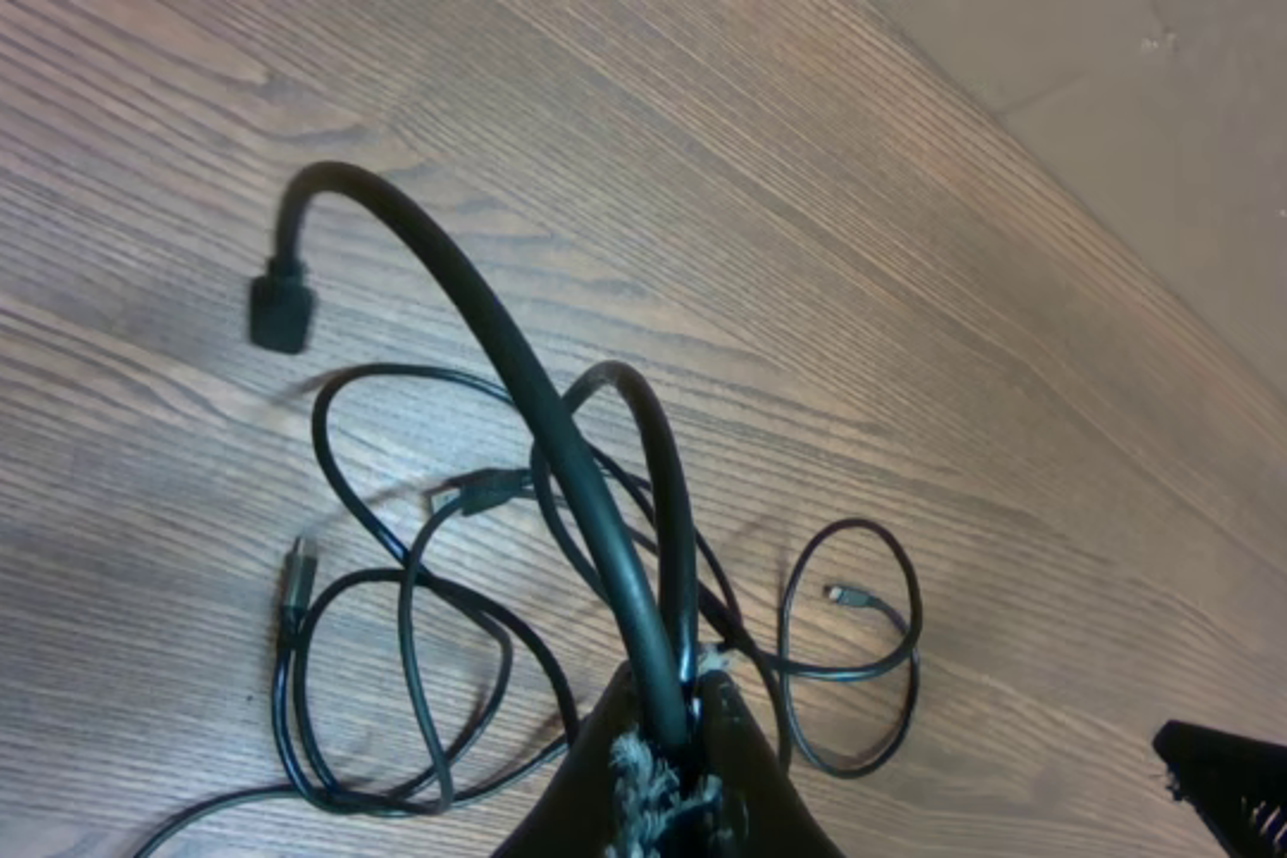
The estimate for the length of the small plug located at [280, 289] is 37 millimeters.
The distance between the lens and the small plug located at [280, 289] is 306 millimeters.
